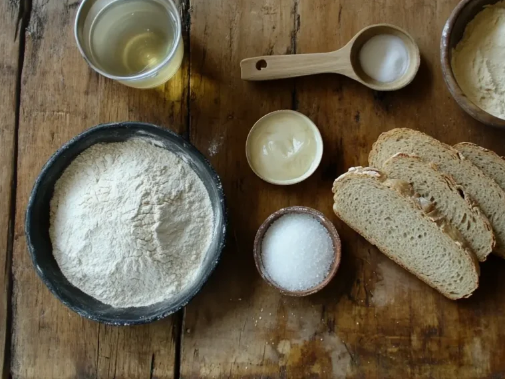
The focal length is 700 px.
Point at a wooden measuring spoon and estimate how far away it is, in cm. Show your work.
Pixel: (334, 62)
Opposite edges: (241, 68), (418, 54)
Span in the image = sqrt((418 - 241)**2 + (68 - 54)**2) = 178 px
Physical span ~ 14.3 cm
Depth = focal length * physical span / span in the image = 700 * 14.3 / 178 = 56.2 cm
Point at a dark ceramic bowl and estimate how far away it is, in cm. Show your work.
Pixel: (42, 223)
Opposite edges: (58, 298), (180, 136)
Span in the image = sqrt((180 - 58)**2 + (298 - 136)**2) = 203 px
Physical span ~ 15.2 cm
Depth = focal length * physical span / span in the image = 700 * 15.2 / 203 = 52.4 cm
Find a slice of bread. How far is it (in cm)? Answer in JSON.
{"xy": [473, 182], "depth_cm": 54.2}
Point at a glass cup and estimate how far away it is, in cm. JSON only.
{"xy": [101, 38], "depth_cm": 55.0}
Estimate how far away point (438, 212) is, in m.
0.544
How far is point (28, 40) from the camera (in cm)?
58.4
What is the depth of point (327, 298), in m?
0.560
